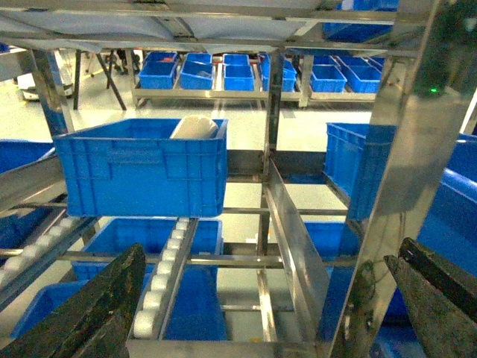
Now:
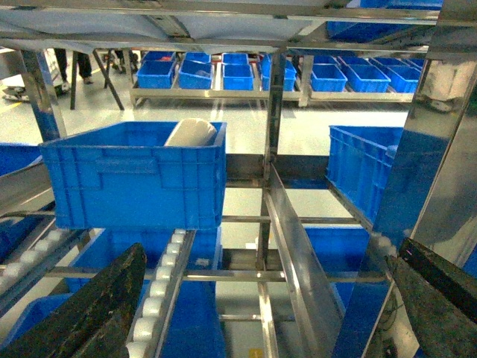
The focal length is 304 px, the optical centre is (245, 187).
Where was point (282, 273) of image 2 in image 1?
[279, 258]
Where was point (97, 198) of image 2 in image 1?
[106, 188]
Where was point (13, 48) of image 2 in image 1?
[26, 47]
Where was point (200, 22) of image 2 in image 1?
[204, 23]
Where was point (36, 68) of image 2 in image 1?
[46, 68]
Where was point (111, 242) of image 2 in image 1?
[116, 235]
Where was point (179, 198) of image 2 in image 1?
[183, 188]
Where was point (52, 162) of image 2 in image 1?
[65, 153]
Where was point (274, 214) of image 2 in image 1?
[273, 206]
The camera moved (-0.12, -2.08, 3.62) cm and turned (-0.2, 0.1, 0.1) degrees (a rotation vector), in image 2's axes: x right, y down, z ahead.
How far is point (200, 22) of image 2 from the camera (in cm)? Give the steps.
In image 1: (204, 23)
Lens distortion: small
Without the rotation = (204, 23) rotated by (0.2, -0.1, -0.1) degrees = (203, 22)
Shift in x = 203 - 200 = 3 px, too small to triangulate
Depth: about 42.2 cm
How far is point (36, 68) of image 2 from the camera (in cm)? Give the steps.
In image 1: (46, 68)
Lens distortion: small
Without the rotation = (46, 68) rotated by (0.2, -0.1, -0.1) degrees = (45, 67)
Shift in x = 45 - 36 = 9 px, too small to triangulate
Depth: about 80.2 cm
